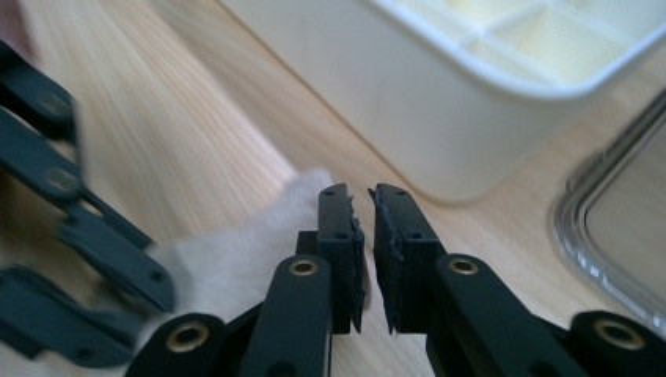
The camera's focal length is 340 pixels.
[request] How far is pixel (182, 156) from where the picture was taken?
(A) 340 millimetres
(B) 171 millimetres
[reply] (B) 171 millimetres
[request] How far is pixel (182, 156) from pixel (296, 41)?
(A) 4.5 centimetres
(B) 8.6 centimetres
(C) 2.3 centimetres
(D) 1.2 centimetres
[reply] (B) 8.6 centimetres
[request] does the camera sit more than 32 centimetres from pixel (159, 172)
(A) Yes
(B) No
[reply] (B) No
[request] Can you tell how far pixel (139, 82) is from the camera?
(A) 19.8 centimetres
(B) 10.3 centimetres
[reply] (A) 19.8 centimetres
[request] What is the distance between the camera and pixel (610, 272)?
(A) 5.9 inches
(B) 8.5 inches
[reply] (A) 5.9 inches
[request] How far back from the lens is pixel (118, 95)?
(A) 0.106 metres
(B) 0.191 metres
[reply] (B) 0.191 metres
